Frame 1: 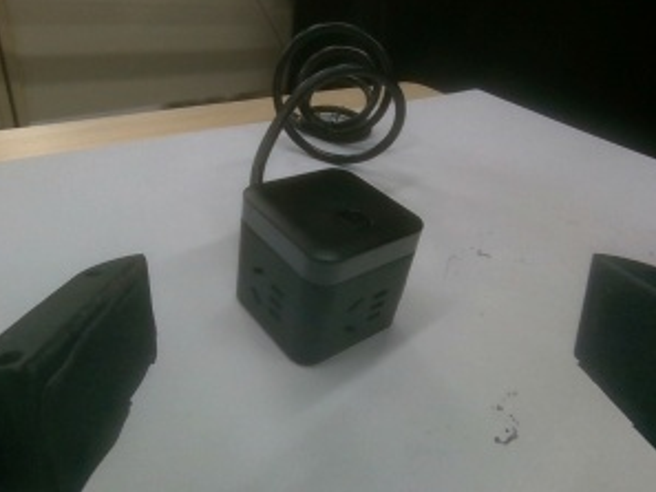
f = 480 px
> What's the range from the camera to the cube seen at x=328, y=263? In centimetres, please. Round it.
17 centimeters
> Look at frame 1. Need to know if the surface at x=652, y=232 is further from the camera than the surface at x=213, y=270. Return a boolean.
true
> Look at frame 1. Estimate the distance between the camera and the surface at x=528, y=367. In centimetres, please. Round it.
22 centimeters
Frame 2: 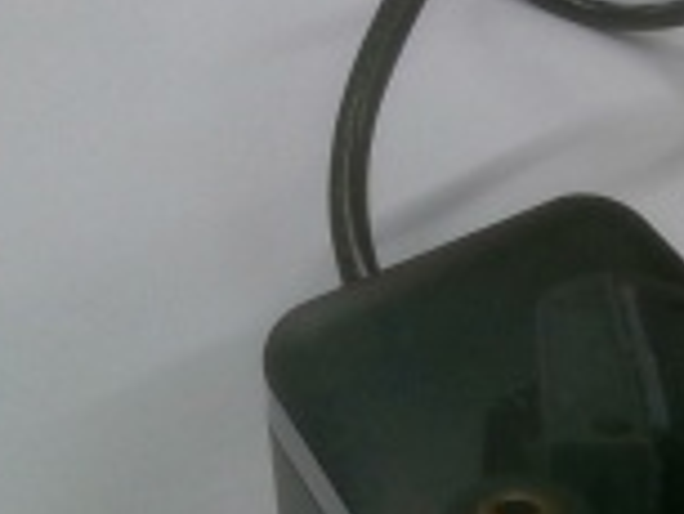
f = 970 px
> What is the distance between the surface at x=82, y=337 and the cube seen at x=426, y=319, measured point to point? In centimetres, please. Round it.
10 centimeters
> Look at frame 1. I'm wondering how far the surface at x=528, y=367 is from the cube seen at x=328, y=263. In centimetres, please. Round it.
12 centimeters
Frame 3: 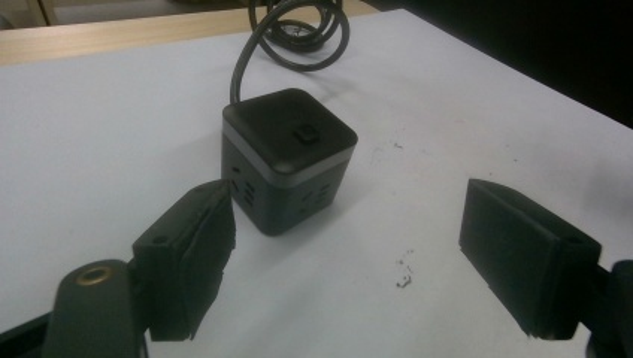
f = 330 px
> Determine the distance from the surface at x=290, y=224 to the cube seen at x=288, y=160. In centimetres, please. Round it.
5 centimeters
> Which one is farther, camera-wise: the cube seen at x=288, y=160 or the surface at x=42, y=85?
the surface at x=42, y=85
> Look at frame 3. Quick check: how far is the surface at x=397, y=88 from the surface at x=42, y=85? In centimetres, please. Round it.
32 centimeters
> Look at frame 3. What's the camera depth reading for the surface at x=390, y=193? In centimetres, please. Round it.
24 centimeters
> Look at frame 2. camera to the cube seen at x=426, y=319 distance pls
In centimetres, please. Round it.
11 centimeters
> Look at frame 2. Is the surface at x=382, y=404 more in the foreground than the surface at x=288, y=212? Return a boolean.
true
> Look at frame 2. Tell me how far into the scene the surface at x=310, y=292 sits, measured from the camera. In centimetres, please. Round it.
20 centimeters
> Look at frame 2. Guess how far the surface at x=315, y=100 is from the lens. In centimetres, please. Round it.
24 centimeters
